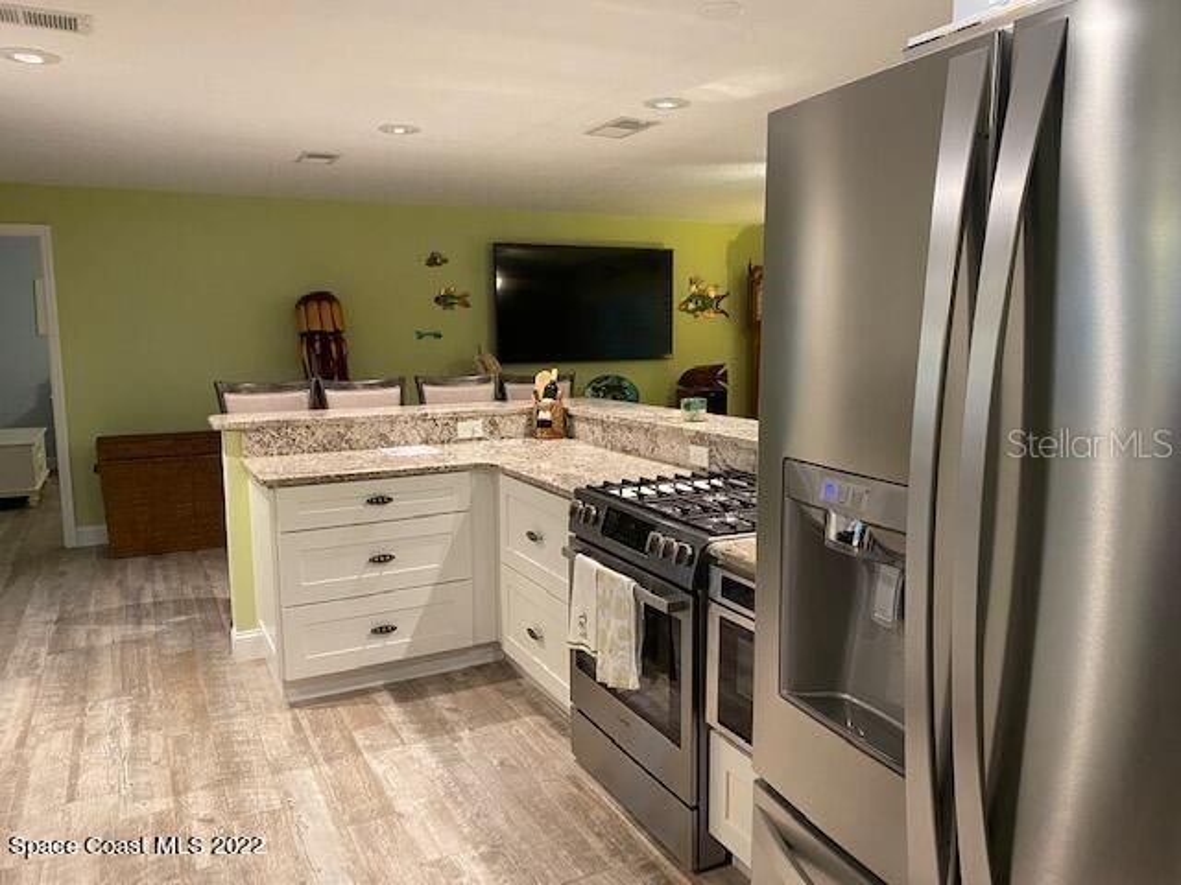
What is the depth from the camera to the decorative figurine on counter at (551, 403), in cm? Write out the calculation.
Edges: (549, 368), (549, 438)
Actual span across the line of sight ≈ 32.7 cm
Apparent span = 438 − 368 = 70 px
Focal length ≈ 870 px
Distance from the camera = focal length × actual span / apparent span = 870 × 32.7 / 70 = 406.4 cm
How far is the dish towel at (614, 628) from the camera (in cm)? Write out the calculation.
Edges: (617, 572), (617, 690)
Actual span across the line of sight ≈ 31.0 cm
Apparent span = 690 − 572 = 118 px
Distance from the camera = focal length × actual span / apparent span = 870 × 31.0 / 118 = 228.6 cm
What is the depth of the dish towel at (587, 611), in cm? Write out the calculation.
Edges: (586, 556), (581, 649)
Actual span across the line of sight ≈ 26.2 cm
Apparent span = √((586 − 581)² + (649 − 556)²) = 93 px
Distance from the camera = focal length × actual span / apparent span = 870 × 26.2 / 93 = 245.1 cm
